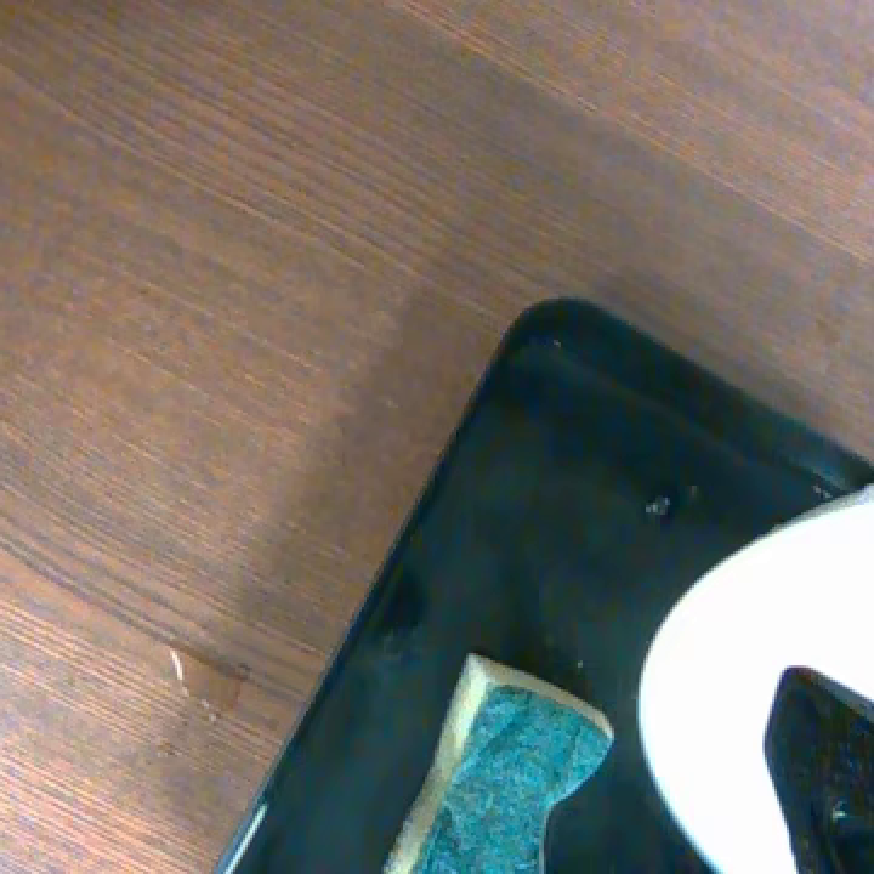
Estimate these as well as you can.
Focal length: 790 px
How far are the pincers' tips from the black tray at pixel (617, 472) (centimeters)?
Something like 23.6 centimeters.
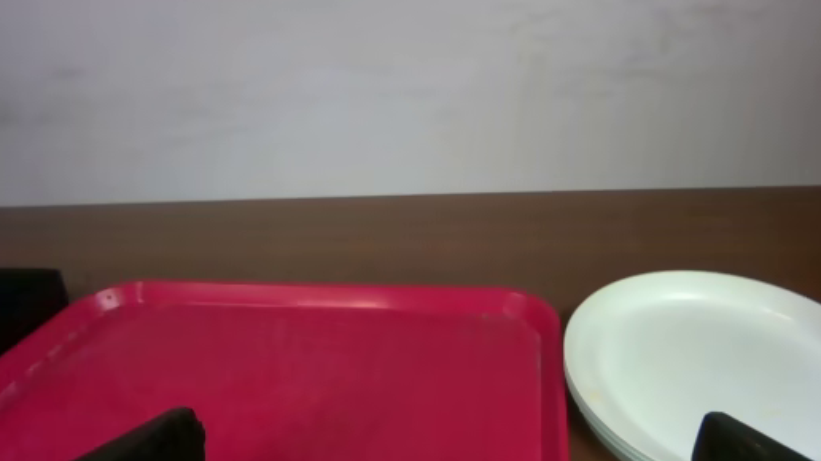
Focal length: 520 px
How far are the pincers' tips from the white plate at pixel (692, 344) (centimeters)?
Something like 30.7 centimeters.
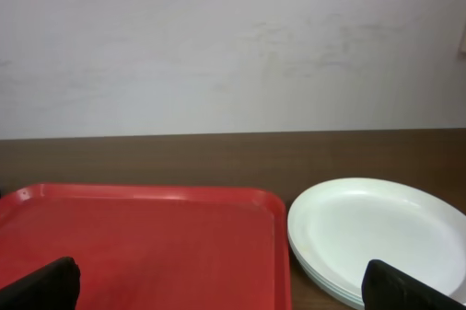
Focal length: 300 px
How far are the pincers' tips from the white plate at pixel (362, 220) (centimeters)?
Something like 30.7 centimeters.
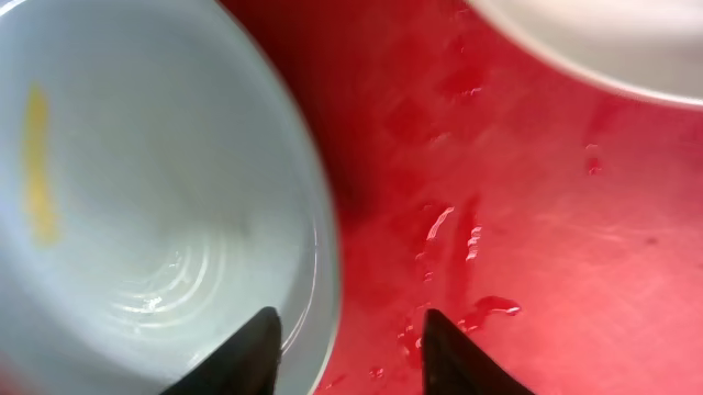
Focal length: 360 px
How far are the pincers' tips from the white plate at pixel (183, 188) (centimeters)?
Something like 7.8 centimeters.
